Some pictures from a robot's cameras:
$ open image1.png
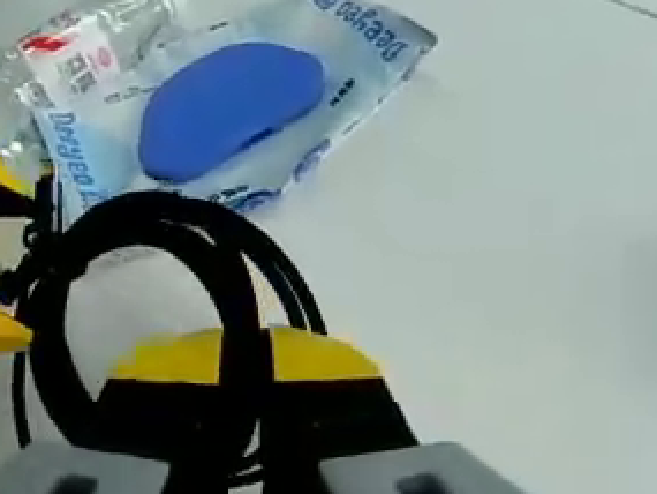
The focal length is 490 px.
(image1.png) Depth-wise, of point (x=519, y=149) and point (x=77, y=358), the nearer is point (x=77, y=358).
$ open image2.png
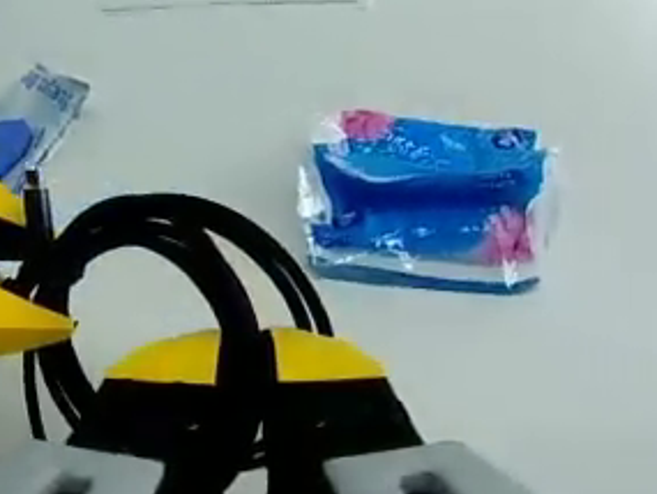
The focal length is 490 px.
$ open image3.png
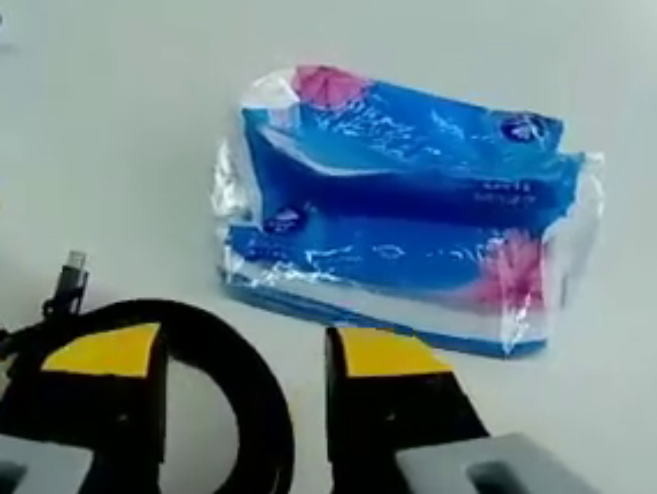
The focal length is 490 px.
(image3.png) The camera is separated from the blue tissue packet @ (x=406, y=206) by 6.9in.
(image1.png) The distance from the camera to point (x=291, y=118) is 9.6in.
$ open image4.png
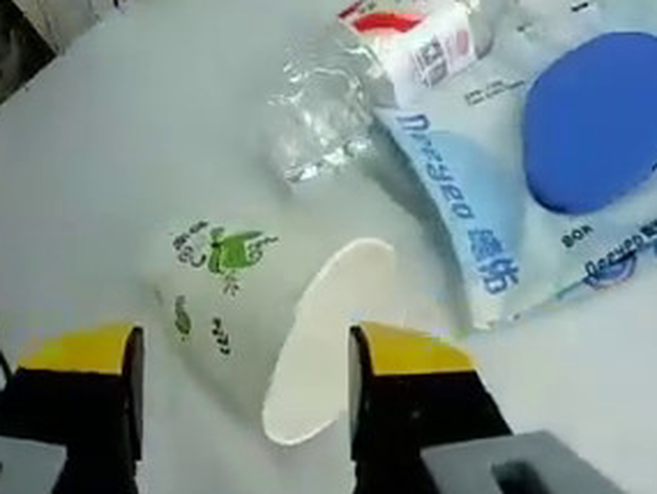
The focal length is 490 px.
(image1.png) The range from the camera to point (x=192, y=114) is 9.7in.
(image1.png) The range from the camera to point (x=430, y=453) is 2.7in.
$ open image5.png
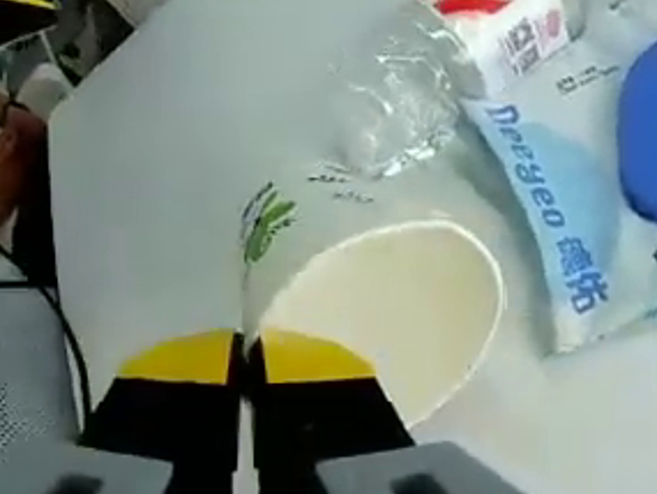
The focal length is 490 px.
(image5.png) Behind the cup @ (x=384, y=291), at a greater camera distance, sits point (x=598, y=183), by 2.2in.
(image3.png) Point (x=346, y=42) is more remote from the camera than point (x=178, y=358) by 2.6in.
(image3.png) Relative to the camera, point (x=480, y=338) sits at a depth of 6.7in.
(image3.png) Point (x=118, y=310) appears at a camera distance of 6.6in.
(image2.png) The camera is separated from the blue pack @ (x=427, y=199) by 10.2in.
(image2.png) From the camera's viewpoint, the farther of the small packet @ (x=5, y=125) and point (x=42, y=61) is point (x=42, y=61).
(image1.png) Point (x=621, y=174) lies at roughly 8.7in from the camera.
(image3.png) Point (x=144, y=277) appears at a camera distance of 7.4in.
